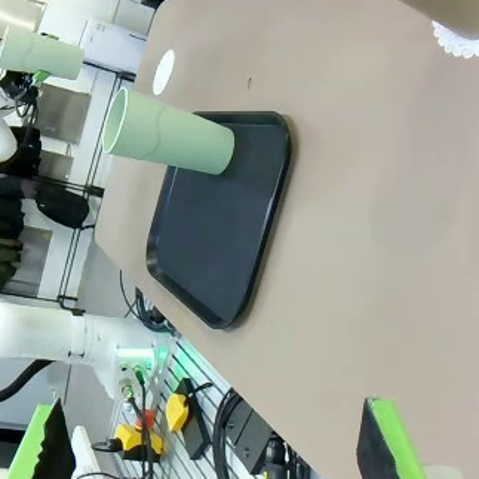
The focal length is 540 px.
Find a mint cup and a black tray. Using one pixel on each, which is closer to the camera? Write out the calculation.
Mint cup: pixel (144, 128), depth ≈ 62.8 cm
Black tray: pixel (214, 220), depth ≈ 71.3 cm
Compare the depths: 62.8 < 71.3
Closer: mint cup
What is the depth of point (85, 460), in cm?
128.9
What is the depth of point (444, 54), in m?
0.396
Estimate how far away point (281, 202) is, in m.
0.581
